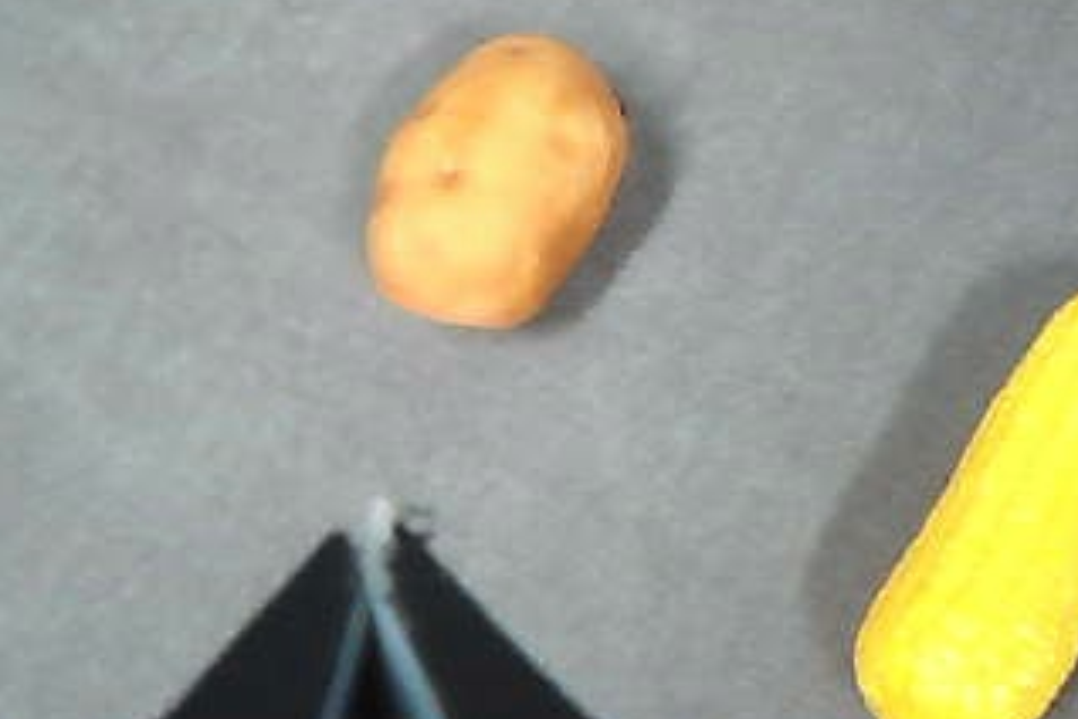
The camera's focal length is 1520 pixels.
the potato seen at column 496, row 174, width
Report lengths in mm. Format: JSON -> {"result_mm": 63}
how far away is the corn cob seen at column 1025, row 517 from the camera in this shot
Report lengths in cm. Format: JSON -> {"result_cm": 36}
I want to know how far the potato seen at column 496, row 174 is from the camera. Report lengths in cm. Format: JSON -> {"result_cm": 41}
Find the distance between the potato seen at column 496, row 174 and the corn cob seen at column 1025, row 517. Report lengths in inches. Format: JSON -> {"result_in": 6}
